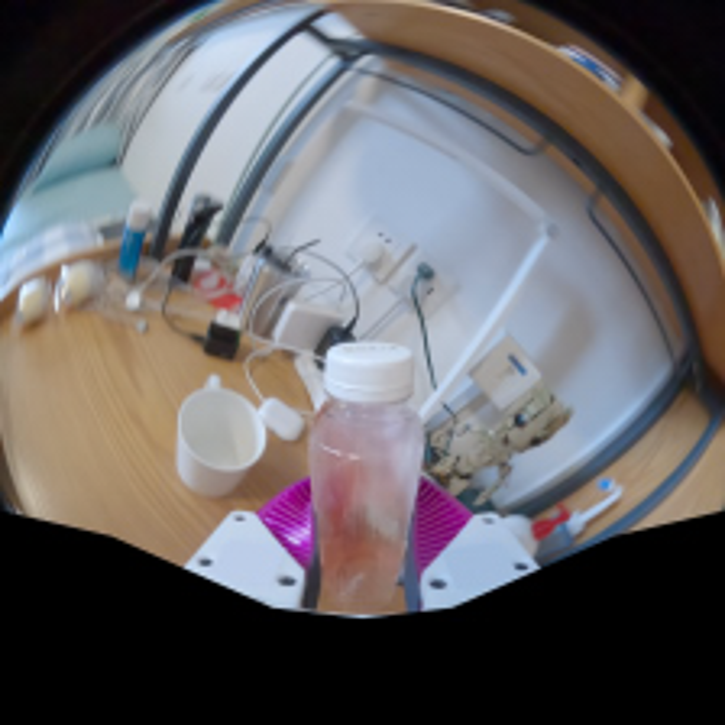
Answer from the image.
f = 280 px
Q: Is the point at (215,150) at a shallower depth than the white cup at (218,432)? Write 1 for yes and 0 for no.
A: 0
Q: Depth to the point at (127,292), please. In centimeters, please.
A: The point at (127,292) has a depth from the camera of 28.9 centimeters.
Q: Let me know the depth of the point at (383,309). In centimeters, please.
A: The point at (383,309) lies at roughly 45.5 centimeters from the camera.
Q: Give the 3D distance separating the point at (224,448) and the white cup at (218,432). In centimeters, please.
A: A straight line from the point at (224,448) to the white cup at (218,432) would be 2.5 centimeters long.
